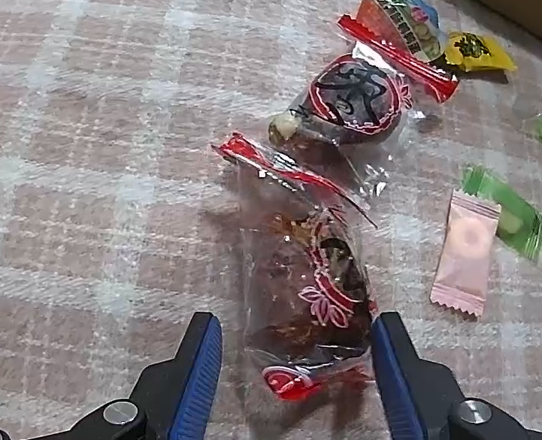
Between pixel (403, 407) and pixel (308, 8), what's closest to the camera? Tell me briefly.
Pixel (403, 407), I think.
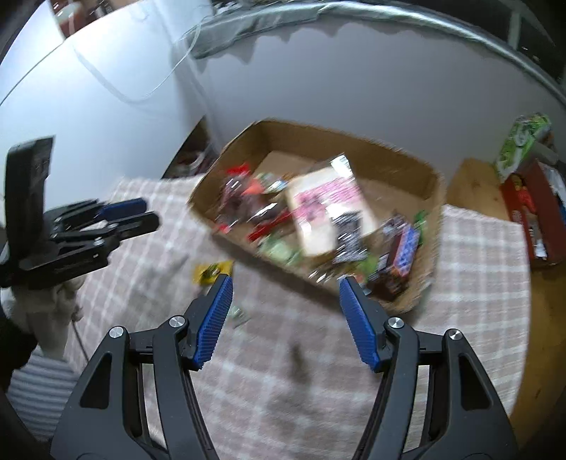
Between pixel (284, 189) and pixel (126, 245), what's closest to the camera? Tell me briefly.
Pixel (284, 189), I think.
